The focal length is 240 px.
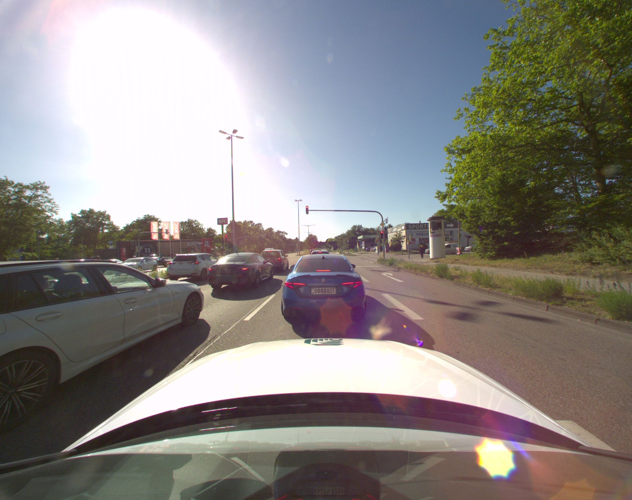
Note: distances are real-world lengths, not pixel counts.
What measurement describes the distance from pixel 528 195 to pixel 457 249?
66.7 ft

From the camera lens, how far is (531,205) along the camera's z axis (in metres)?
13.3

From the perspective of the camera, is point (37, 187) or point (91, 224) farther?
point (91, 224)

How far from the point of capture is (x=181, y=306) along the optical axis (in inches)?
178

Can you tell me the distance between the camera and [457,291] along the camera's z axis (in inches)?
326

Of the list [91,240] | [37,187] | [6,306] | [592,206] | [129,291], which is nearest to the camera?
[6,306]

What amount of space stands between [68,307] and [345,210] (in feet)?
76.2

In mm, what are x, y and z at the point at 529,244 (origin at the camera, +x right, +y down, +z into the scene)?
(13179, -256, 14871)

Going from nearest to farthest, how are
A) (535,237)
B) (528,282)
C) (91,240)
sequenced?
(528,282) → (535,237) → (91,240)

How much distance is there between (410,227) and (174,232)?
5422 centimetres

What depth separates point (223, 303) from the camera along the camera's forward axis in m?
6.91

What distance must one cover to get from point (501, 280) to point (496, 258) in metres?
7.83

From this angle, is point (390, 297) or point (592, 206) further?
point (592, 206)

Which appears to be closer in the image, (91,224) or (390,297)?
(390,297)

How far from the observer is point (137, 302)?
11.4 feet

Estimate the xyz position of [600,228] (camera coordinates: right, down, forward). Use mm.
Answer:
(11723, -811, 9880)

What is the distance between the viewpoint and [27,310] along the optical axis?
2284mm

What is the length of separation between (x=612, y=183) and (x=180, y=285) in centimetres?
1658

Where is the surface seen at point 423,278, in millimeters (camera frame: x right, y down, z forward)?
(5278, 1508, 12152)

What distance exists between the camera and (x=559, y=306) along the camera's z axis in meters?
5.54

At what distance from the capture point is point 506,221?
44.3 ft

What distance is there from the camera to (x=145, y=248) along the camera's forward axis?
2613 inches

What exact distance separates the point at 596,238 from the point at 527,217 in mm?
3625
